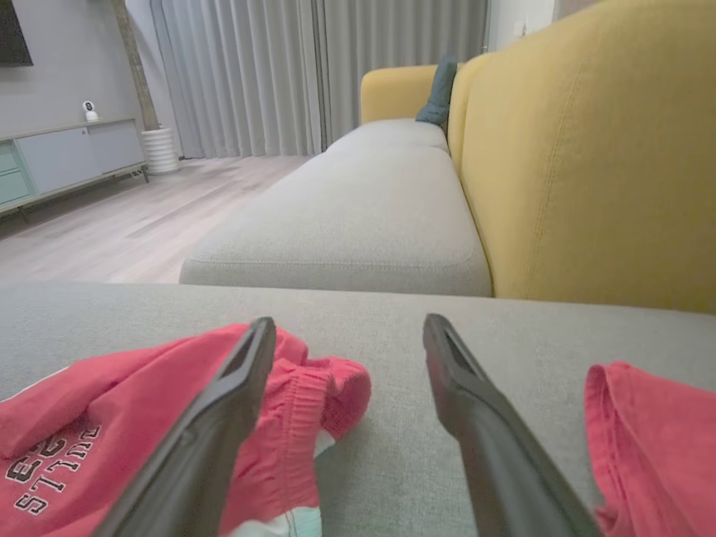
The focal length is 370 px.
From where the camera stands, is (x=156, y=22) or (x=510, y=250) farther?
(x=156, y=22)

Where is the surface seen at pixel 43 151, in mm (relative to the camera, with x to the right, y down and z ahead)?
(-1871, -700, 2124)

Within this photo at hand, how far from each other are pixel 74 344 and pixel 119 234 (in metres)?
1.807

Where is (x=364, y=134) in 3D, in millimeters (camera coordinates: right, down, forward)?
(31, -688, 1959)

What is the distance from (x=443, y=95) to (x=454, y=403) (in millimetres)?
2405

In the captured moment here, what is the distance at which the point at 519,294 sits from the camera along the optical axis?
546mm

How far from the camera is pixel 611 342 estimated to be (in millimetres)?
332

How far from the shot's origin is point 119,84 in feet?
10.107

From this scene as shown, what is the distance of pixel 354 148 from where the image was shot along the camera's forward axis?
61.30 inches

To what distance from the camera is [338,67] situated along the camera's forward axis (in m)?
3.479

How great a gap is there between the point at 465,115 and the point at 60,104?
9.250ft

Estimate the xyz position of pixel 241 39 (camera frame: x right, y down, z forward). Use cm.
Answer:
(-107.7, -211.0, 347.7)

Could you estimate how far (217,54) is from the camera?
11.685 ft

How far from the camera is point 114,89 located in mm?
3021

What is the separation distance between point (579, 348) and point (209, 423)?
337 millimetres

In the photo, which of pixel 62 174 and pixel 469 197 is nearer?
pixel 469 197

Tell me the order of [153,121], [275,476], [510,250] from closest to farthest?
[275,476]
[510,250]
[153,121]

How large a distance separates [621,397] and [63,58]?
3629 millimetres

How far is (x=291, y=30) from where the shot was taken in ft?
11.136

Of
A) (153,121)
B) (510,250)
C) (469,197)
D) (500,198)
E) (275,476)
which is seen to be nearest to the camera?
(275,476)

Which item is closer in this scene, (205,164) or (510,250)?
(510,250)

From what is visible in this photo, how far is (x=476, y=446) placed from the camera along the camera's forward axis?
0.070 meters

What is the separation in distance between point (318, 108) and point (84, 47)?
1891 mm
